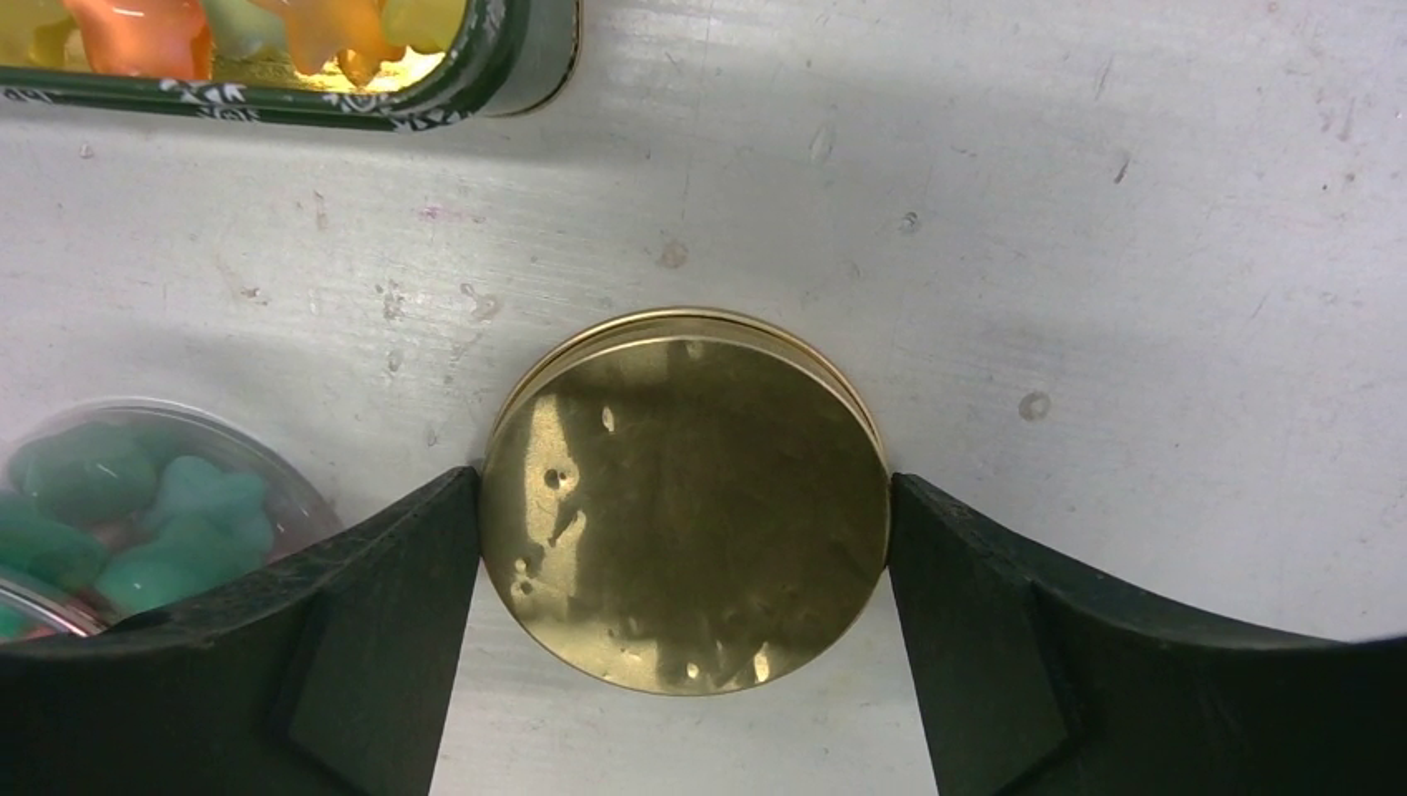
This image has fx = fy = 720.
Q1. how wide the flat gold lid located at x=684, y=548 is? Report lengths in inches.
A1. 3.1 inches

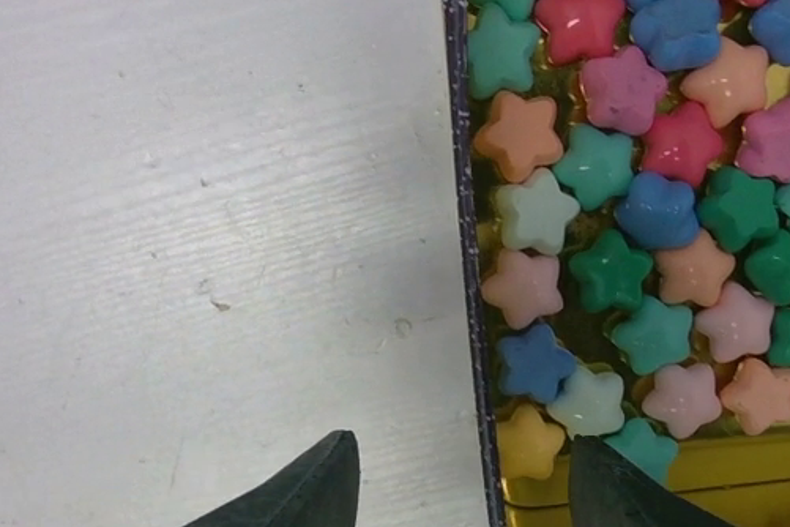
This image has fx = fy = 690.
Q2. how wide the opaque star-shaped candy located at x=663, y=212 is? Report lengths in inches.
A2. 0.9 inches

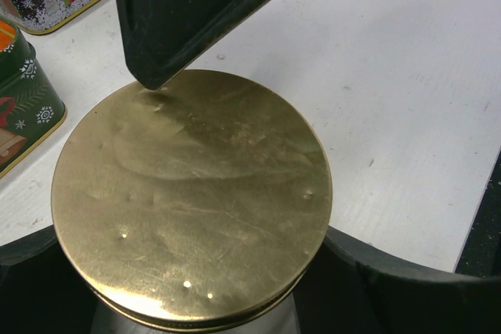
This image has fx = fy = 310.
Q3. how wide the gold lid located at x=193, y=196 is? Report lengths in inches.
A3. 3.1 inches

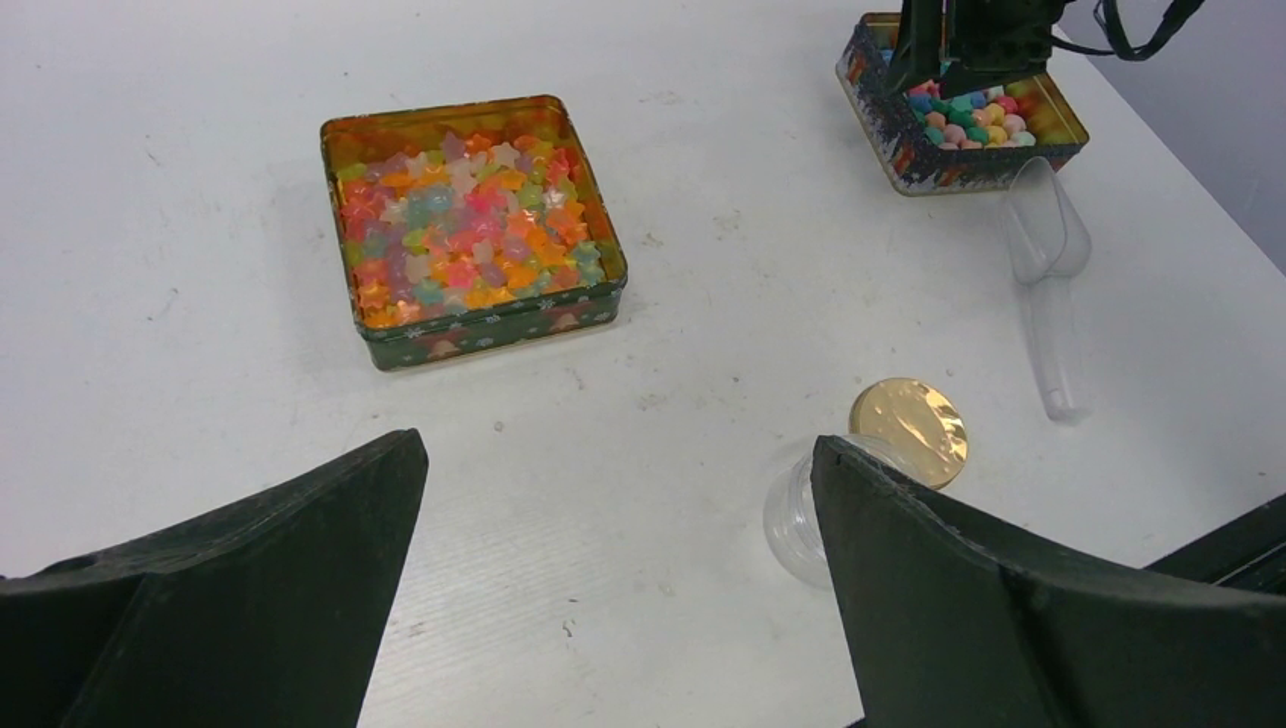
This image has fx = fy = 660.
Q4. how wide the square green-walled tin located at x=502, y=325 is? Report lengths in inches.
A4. 7.1 inches

